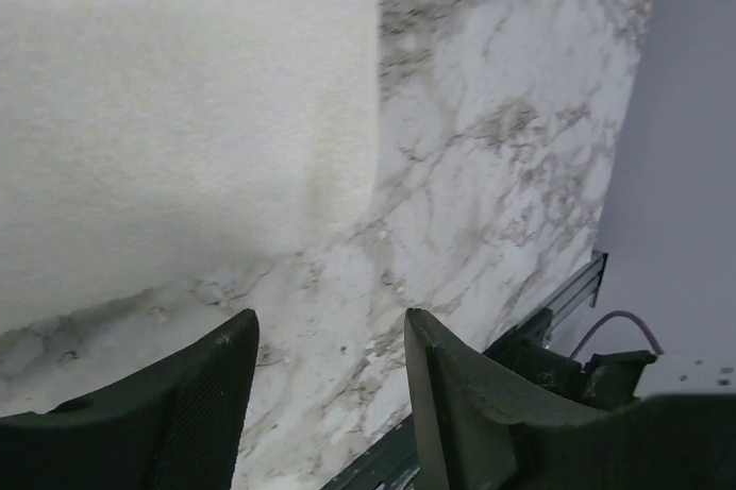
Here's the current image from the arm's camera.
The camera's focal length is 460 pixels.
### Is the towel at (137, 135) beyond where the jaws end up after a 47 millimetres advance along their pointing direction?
no

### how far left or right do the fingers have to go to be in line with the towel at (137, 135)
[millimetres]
left: 54

